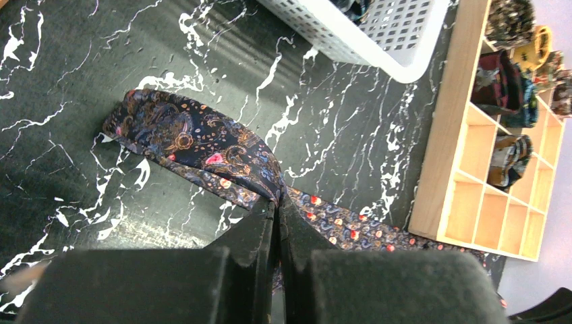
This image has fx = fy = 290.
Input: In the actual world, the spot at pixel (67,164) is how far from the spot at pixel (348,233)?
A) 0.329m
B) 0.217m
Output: A)
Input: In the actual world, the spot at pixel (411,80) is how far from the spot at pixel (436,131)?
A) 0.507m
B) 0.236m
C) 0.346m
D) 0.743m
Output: B)
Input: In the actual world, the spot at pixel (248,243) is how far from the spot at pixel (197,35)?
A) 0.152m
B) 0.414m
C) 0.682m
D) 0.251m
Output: D)
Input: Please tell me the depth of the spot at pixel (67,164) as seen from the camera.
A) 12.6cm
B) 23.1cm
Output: B)
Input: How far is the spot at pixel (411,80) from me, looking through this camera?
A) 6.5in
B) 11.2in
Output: B)
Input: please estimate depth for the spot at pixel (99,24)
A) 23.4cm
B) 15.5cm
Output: A)
